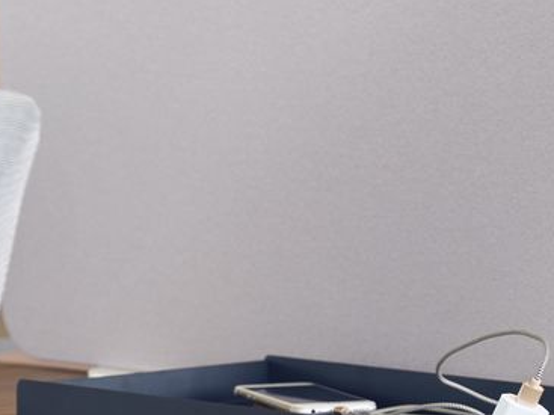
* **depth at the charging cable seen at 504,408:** 2.29 metres
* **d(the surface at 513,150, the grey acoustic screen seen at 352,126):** 0.16 metres
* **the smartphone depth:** 2.53 metres
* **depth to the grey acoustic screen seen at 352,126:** 2.66 metres
